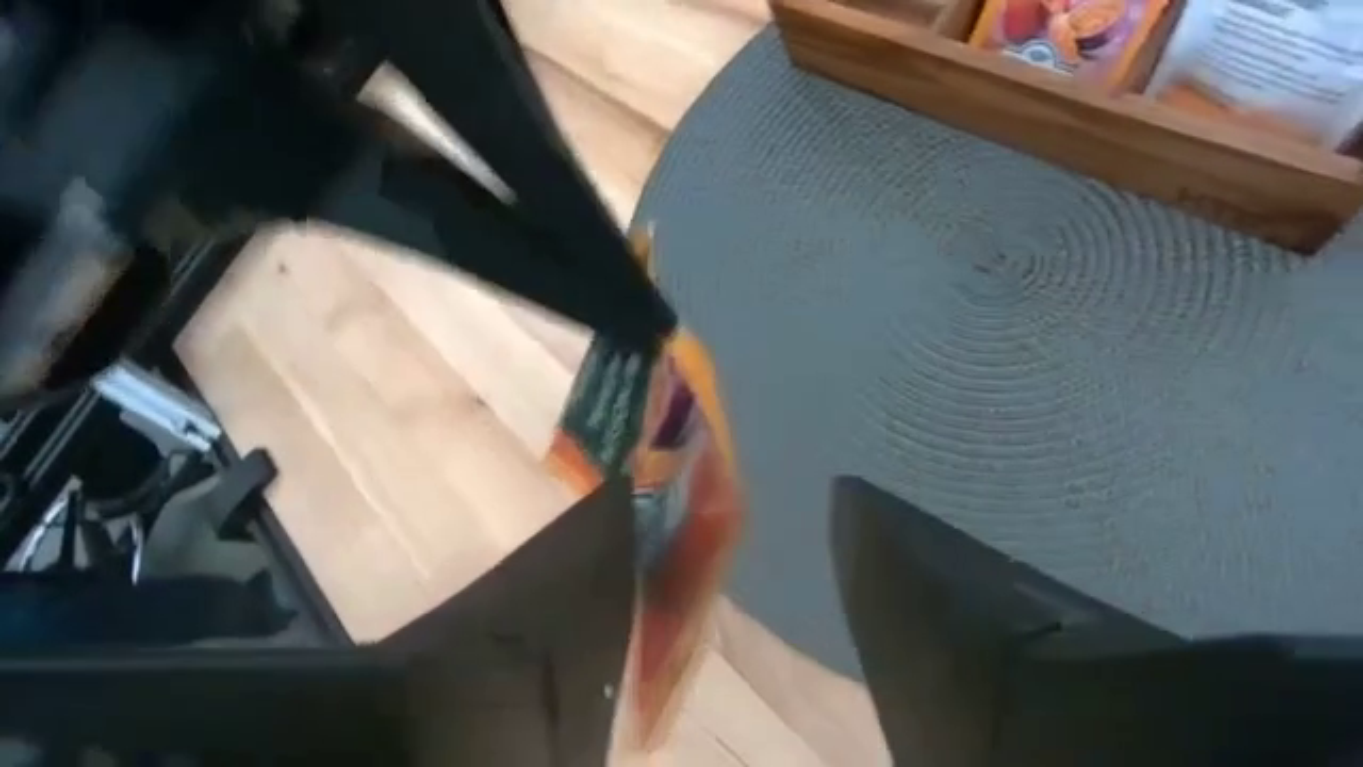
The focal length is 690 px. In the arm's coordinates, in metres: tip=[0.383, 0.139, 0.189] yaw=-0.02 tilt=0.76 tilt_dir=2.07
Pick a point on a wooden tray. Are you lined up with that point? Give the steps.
Wooden tray: at (1266, 184)
Going straight down, the gripper lands at: (742, 505)
Gap right in the picture ≈ 0.133 m
Gap up in the picture ≈ 0.121 m
Picture right, in the arm's axes = (cos(yaw), sin(yaw)) = (cos(-0.02), sin(-0.02)) = (1.000, -0.020)
Picture up, in the arm's axes = (-sin(yaw), cos(yaw)) = (0.020, 1.000)
Move = gap right × picture right + gap up × picture up = 0.133 × (1.000, -0.020) + 0.121 × (0.020, 1.000) = (0.135, 0.118) m
New position = tip + move = (0.383, 0.139) + (0.135, 0.118) = (0.518, 0.257) m
Distance to move = √(0.135² + 0.118²) = 0.179 m
Lined up (within 0.02 m)? 0.179 ≥ 0.02, so no
